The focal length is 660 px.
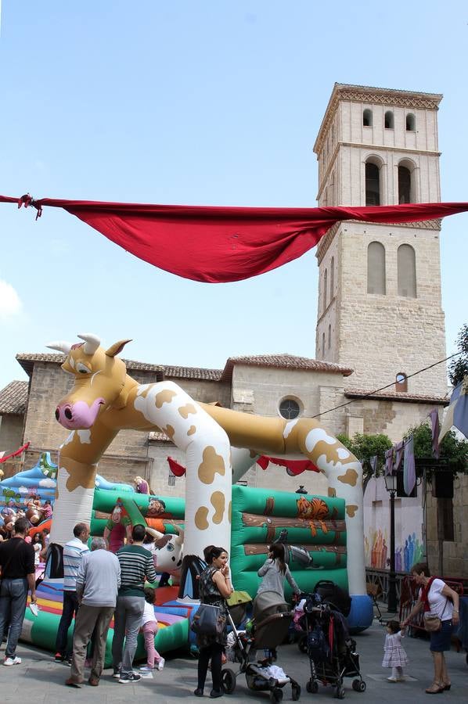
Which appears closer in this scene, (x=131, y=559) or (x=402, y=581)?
(x=131, y=559)

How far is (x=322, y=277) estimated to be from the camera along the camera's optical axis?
1891 inches

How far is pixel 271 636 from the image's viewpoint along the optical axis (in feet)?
22.1

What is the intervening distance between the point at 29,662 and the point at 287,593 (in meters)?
4.31

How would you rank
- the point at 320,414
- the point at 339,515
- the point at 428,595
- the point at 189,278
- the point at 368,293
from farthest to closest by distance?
the point at 368,293 → the point at 320,414 → the point at 339,515 → the point at 428,595 → the point at 189,278

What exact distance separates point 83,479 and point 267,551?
324 cm

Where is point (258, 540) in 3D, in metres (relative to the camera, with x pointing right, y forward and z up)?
(0.38, 10.14, -2.89)

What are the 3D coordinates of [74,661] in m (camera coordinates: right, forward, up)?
(-1.59, 6.62, -3.09)

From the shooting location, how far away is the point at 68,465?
11023 mm

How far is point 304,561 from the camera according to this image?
1027cm

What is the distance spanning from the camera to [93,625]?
6.82 metres

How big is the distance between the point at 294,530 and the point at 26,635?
4410 mm

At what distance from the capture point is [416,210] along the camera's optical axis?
6.66m

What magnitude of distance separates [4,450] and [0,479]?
762cm

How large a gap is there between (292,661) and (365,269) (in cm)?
3553

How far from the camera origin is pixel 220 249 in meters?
6.49

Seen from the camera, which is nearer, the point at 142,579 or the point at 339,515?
the point at 142,579

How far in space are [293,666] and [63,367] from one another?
591cm

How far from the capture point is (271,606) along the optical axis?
22.6ft

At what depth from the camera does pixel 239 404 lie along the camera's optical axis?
3238 centimetres

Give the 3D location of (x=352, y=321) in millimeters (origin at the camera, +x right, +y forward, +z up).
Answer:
(7361, 41219, 1919)

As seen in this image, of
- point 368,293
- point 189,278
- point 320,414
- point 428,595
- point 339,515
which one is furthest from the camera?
point 368,293

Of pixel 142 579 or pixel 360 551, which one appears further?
pixel 360 551
